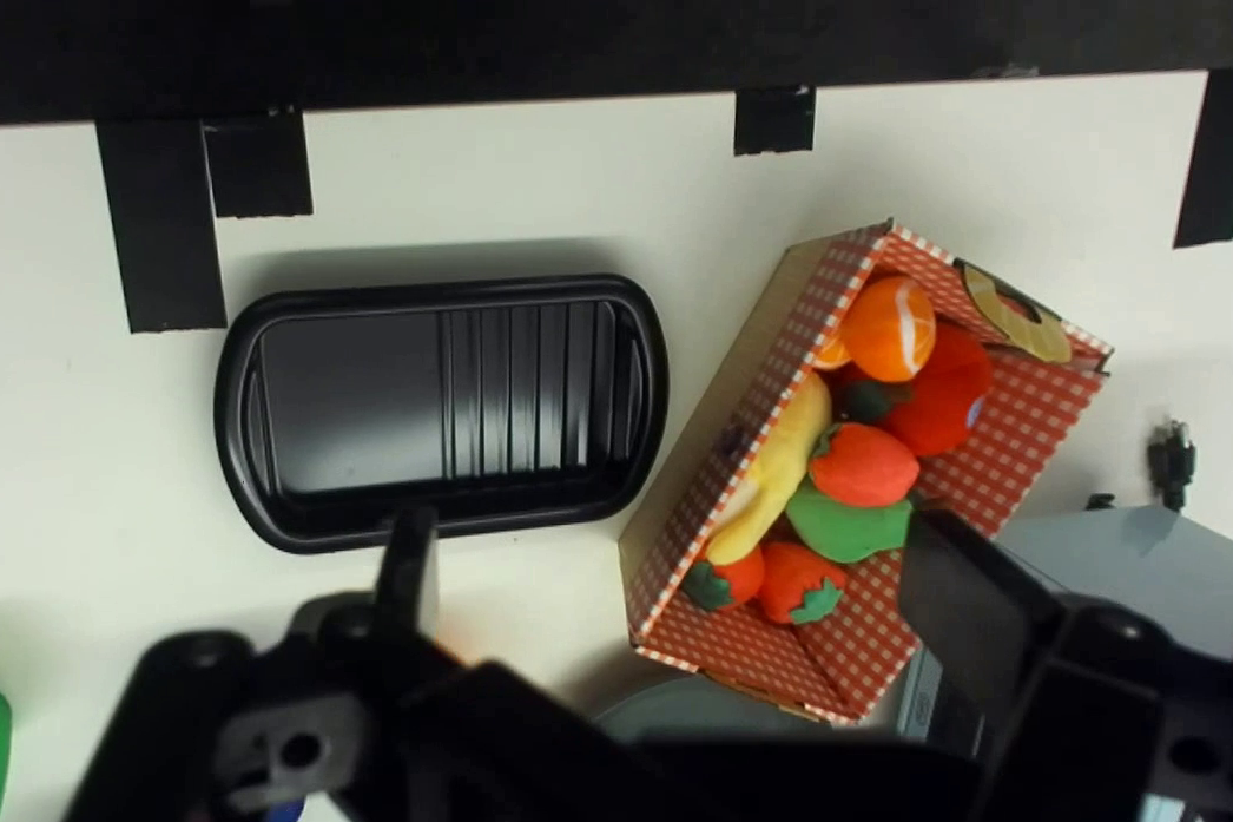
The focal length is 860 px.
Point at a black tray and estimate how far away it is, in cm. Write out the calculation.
Location: (436, 401)
Endpoints: (215, 427), (669, 402)
Size in the image = sqrt((669 - 215)^2 + (427 - 402)^2) = 455 px
True size ≈ 25.8 cm
Distance from the camera = focal length * true size / size in the image = 860 * 25.8 / 455 = 48.8 cm
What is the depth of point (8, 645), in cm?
51.1
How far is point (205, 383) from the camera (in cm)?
48.0
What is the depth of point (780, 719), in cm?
65.7
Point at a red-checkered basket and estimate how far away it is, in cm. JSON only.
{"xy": [1027, 429], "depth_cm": 50.8}
